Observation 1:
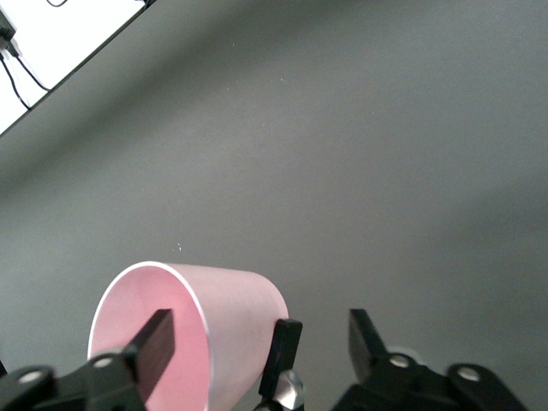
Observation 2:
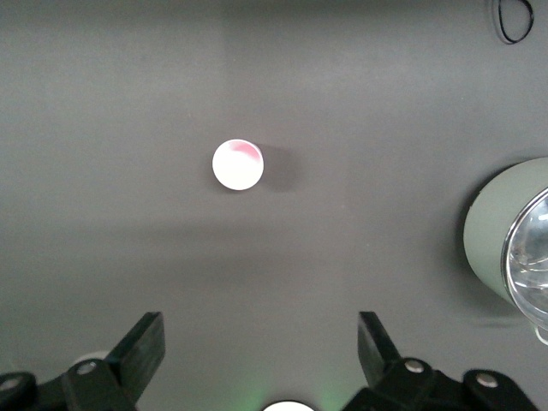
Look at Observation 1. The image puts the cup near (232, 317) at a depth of 0.169 m.
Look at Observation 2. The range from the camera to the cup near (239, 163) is 0.553 m.
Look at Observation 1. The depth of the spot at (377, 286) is 0.589 m.
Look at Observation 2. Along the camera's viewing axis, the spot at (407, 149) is 0.560 m out.
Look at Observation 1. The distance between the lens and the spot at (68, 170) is 0.754 m.
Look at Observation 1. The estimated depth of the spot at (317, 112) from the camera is 0.561 m.
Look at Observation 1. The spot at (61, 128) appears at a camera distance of 0.734 m.
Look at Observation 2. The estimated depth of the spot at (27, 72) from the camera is 0.572 m.
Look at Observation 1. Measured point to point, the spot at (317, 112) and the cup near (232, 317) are 0.457 m apart.
